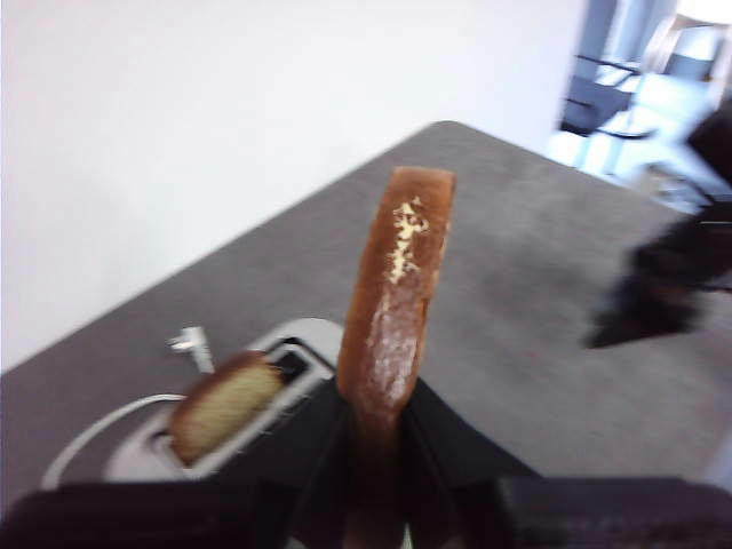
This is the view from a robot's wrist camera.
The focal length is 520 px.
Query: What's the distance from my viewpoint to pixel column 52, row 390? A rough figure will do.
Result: Close to 72 cm.
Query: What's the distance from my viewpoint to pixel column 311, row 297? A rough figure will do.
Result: Close to 82 cm.
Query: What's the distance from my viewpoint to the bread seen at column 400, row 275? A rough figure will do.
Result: Close to 11 cm.
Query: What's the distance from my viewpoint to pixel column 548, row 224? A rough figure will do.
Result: Close to 93 cm.
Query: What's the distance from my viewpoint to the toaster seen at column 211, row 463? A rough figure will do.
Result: Close to 45 cm.
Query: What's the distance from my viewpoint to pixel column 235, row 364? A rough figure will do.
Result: Close to 47 cm.
